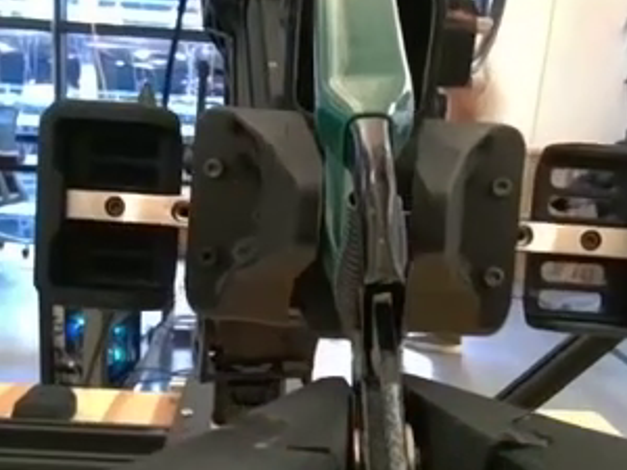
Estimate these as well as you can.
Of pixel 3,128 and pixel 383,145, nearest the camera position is pixel 383,145.
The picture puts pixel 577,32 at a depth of 3.97m.
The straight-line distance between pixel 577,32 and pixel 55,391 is 4.01m.
